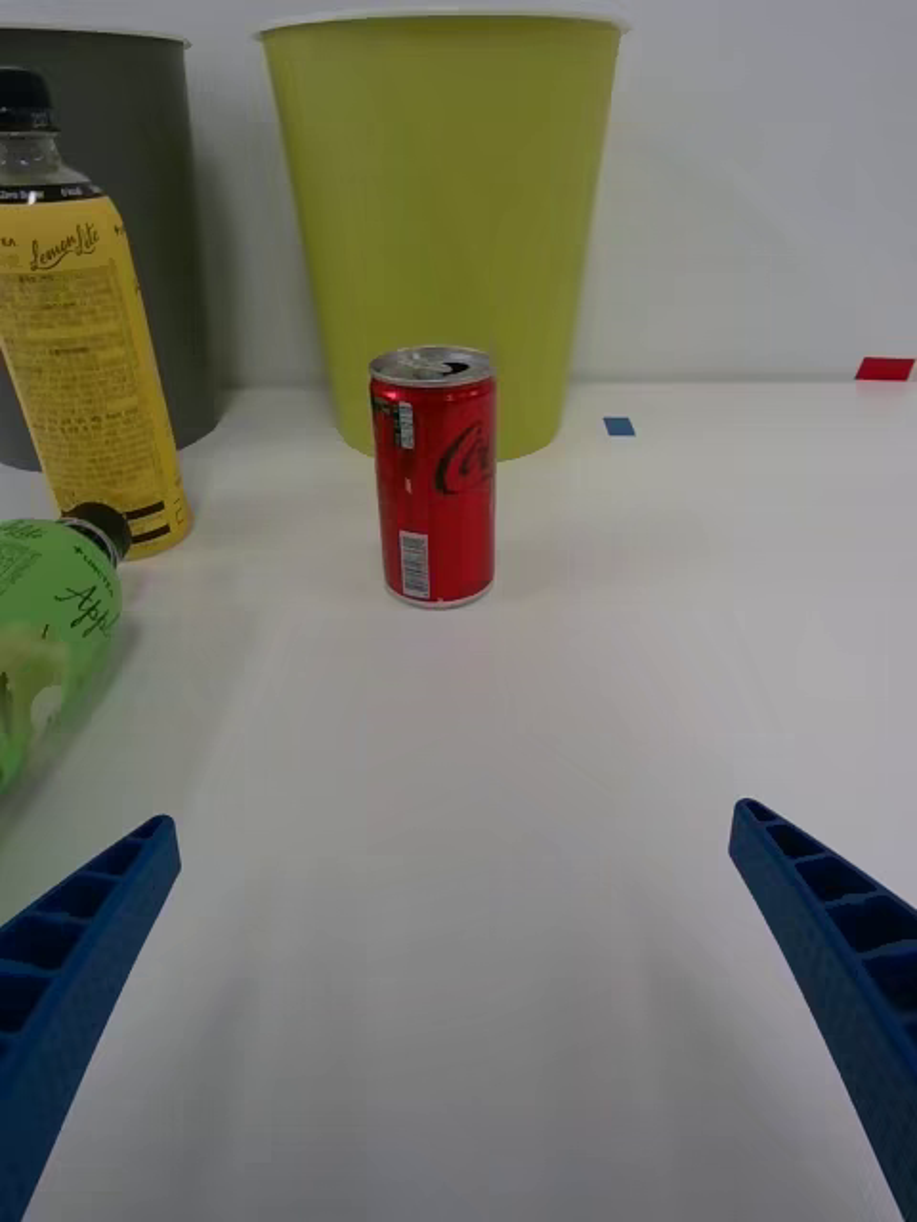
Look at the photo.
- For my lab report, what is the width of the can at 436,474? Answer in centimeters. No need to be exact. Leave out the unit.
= 5
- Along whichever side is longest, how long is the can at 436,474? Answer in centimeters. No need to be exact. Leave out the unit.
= 11
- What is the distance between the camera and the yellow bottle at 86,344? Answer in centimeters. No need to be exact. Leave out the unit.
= 33
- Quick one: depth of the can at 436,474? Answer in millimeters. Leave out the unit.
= 301
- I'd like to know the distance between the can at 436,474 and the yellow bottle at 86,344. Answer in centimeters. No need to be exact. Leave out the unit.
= 17
